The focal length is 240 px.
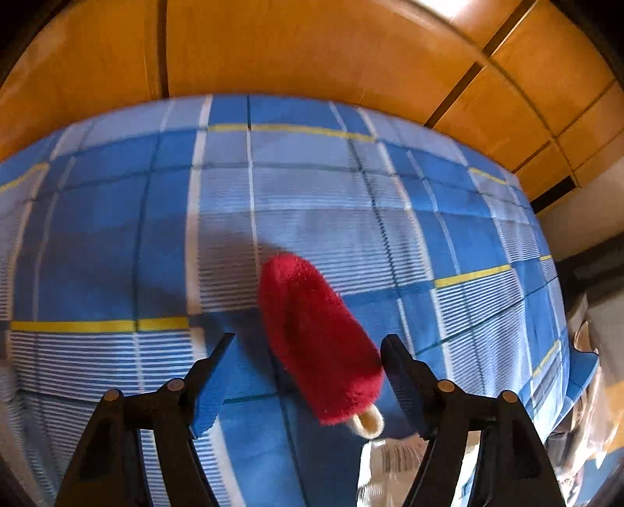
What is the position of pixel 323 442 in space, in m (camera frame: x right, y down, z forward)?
(0.008, 0.103, 0.118)

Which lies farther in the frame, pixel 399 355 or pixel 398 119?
pixel 398 119

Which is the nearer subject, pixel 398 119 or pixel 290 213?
pixel 290 213

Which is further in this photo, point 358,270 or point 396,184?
point 396,184

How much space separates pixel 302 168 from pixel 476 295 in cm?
20.0

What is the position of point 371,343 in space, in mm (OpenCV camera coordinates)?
(29, 34, 108)

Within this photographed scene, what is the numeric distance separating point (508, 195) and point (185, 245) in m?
0.49

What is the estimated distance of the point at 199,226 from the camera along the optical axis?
0.457 ft

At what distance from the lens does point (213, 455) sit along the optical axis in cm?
9.8

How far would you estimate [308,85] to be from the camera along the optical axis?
22.2 cm

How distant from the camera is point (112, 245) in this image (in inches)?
4.56

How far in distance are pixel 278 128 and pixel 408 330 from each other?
0.20 m

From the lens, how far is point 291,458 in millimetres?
110

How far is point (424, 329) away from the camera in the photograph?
16.4 centimetres

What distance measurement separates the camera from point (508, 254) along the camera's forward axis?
24.0 centimetres

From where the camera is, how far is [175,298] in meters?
0.12

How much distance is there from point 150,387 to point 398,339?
13.3 cm
